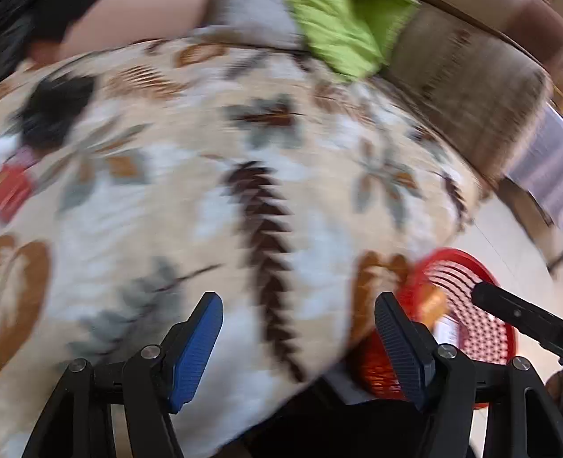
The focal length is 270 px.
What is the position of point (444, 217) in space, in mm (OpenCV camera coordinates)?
(253, -18, 372)

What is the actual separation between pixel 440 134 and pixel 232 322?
627 mm

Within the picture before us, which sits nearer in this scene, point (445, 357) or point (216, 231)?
point (445, 357)

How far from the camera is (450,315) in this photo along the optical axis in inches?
13.56

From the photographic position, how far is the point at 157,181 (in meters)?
0.254

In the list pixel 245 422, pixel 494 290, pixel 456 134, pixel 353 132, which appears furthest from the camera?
pixel 456 134

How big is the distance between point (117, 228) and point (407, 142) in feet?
1.569

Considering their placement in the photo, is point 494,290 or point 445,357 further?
point 494,290

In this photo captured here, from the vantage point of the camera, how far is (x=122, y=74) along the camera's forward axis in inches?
14.05

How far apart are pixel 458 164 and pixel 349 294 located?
0.435 meters

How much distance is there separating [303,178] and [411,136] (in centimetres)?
31.4

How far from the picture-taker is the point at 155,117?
0.311m

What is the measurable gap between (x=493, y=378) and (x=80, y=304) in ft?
0.790

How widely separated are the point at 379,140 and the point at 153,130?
34.5 cm

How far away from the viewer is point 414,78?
1.902 feet

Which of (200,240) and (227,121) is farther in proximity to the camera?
(227,121)

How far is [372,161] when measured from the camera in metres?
0.373

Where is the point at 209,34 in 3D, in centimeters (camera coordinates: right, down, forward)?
(-17.2, -43.6, 48.8)

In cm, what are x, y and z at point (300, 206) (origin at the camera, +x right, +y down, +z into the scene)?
(2.0, -2.3, 28.1)

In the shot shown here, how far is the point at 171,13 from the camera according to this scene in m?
0.478

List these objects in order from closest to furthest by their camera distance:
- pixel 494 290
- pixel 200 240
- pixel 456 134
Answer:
pixel 494 290, pixel 200 240, pixel 456 134

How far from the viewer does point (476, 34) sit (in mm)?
425

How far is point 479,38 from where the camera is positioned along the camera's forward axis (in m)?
0.421
